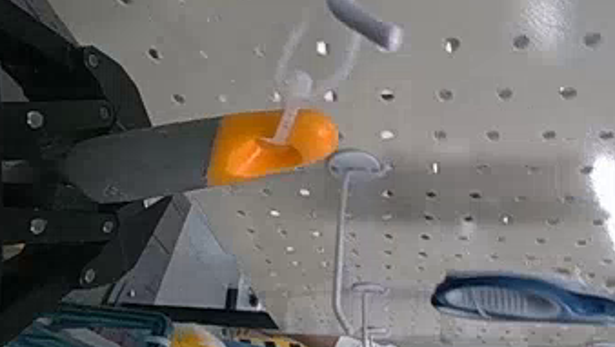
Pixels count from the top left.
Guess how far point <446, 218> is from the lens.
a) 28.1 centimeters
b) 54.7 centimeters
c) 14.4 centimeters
a
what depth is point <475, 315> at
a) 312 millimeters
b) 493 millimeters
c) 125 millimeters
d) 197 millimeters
d
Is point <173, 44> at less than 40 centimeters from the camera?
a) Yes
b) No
a
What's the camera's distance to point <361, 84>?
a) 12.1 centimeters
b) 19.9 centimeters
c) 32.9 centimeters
b
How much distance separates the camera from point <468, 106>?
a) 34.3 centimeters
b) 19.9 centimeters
b
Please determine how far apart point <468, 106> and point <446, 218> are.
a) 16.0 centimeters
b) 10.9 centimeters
b
